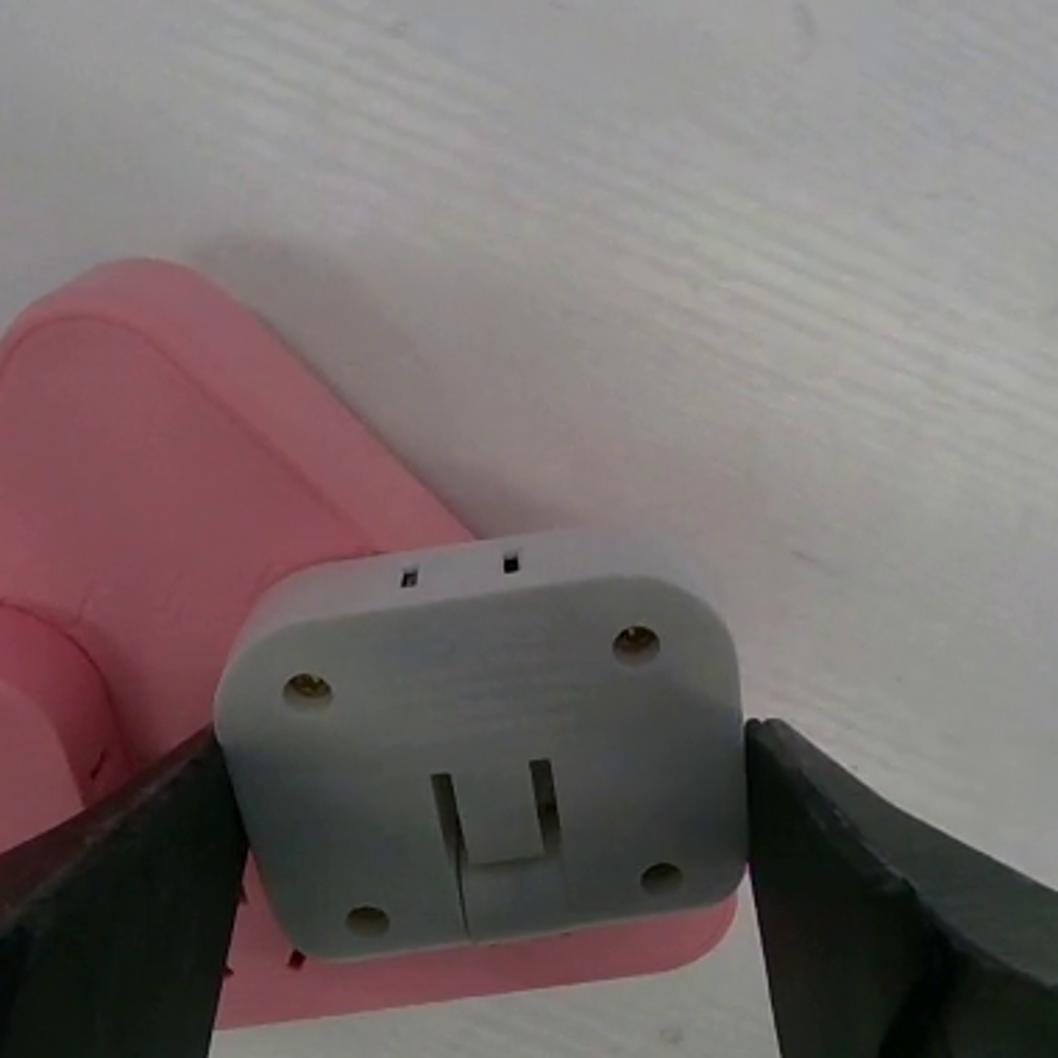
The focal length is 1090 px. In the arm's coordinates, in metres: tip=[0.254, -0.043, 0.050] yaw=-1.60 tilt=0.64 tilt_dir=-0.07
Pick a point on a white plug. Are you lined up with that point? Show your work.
White plug: at (480, 739)
Going straight down, the gripper lands at: (503, 739)
Gap right in the image ≈ -0.003 m
Gap up in the image ≈ 0.006 m
Image right, in the arm's axes = (cos(yaw), sin(yaw)) = (cos(-1.60), sin(-1.60)) = (-0.029, -1.000)
Image up, in the arm's axes = (-sin(yaw), cos(yaw)) = (1.000, -0.029)
Move = gap right × image right + gap up × image up = -0.003 × (-0.029, -1.000) + 0.006 × (1.000, -0.029) = (0.006, 0.003) m
New position = tip + move = (0.254, -0.043) + (0.006, 0.003) = (0.260, -0.040) m
Length of the move = √(0.006² + 0.003²) = 0.007 m
Lined up (within 0.02 m)? 0.007 < 0.02, so yes
